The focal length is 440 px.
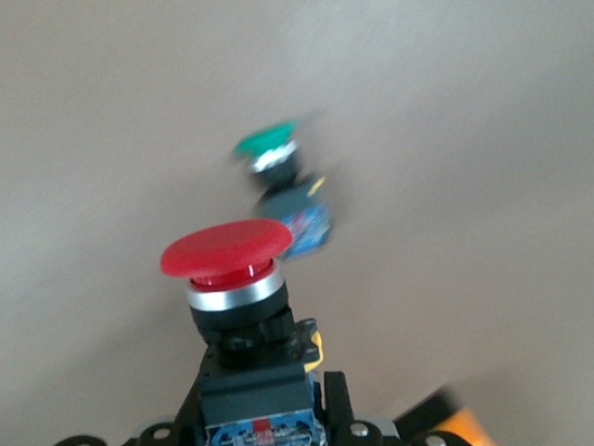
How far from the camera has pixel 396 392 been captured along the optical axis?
1.074 feet

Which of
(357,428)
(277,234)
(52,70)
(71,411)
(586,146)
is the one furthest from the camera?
(71,411)

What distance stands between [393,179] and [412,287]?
79 mm

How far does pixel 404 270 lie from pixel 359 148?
92mm

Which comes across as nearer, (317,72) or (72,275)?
(317,72)

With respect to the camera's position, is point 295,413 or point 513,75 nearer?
point 295,413

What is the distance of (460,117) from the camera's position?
28.6 centimetres

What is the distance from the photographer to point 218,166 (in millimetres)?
287

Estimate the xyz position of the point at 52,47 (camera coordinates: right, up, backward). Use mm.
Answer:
(-150, 107, -267)

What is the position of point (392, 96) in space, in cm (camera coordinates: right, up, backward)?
(6.1, 8.2, -28.1)

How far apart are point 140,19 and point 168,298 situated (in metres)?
0.181

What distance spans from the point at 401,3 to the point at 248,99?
11.1 centimetres

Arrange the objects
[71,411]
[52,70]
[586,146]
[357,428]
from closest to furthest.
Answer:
[357,428], [52,70], [586,146], [71,411]

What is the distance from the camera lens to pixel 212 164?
0.286m

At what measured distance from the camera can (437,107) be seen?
284mm

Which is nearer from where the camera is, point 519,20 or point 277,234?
point 277,234

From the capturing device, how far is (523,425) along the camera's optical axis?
339 mm

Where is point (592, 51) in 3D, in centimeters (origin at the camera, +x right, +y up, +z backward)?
(19.1, 11.1, -28.1)

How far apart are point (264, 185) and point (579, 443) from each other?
1.084ft

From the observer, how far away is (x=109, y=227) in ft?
0.958

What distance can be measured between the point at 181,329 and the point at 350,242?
0.136 m

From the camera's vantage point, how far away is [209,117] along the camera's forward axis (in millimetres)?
280

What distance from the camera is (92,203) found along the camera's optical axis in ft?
0.945
